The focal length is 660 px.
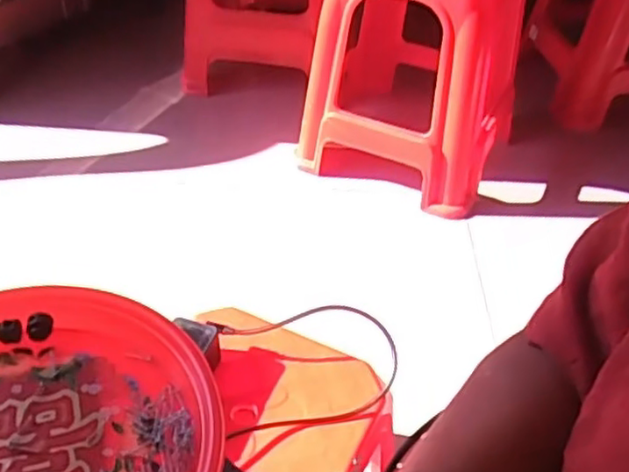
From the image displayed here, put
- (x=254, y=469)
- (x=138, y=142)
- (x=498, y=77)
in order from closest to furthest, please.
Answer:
1. (x=254, y=469)
2. (x=498, y=77)
3. (x=138, y=142)

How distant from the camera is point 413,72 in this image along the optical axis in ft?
5.686

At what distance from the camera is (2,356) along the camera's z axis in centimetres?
42.7

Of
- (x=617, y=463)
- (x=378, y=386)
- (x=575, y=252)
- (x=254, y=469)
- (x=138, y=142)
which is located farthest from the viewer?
(x=138, y=142)

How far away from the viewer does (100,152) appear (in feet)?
4.926

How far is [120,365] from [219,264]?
1212mm

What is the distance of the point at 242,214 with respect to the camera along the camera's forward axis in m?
1.580

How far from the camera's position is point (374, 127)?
1.309 m

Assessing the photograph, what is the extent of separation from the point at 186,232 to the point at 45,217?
1.068ft

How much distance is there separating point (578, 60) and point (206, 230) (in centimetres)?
96.5

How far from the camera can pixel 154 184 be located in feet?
4.878

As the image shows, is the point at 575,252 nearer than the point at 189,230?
Yes

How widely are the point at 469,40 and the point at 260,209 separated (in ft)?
2.020

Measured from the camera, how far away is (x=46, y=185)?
1.432 m

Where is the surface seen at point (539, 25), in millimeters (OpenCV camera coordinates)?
(594, -555, 1792)

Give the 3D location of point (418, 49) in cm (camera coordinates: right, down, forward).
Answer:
(26.1, -47.2, 169.8)

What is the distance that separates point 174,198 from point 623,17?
3.571 ft

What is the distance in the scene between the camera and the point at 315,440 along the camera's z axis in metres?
0.651

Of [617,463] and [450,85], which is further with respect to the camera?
[450,85]

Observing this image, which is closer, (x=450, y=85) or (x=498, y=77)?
(x=450, y=85)

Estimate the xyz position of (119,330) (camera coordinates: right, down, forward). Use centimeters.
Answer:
(-13.1, 6.3, 43.8)

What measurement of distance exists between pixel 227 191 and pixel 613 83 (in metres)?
0.931

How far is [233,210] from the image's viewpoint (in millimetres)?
1574
